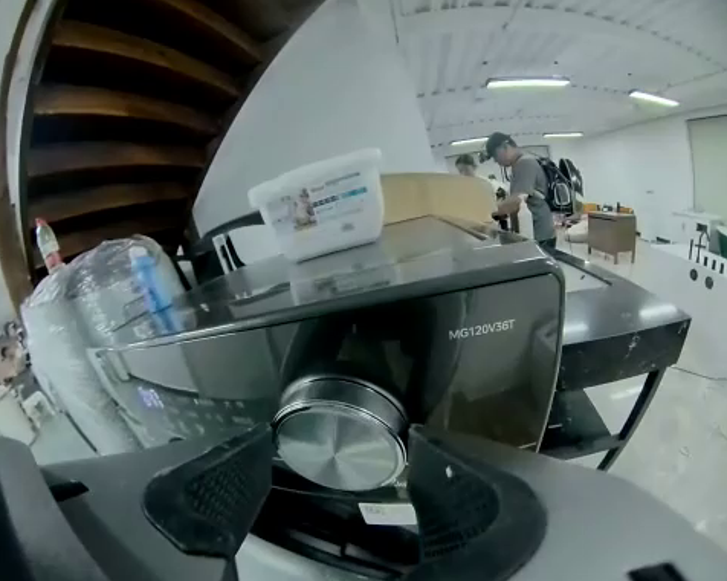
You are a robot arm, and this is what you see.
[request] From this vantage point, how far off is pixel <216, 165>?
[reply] It's about 53.5in away.
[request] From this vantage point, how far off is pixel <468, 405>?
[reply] It's about 3.5in away.
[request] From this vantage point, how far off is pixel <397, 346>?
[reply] It's about 3.4in away.
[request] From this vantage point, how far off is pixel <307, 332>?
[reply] It's about 3.6in away.
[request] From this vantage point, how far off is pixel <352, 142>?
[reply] It's about 51.4in away.
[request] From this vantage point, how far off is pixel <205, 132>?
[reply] It's about 44.3in away.
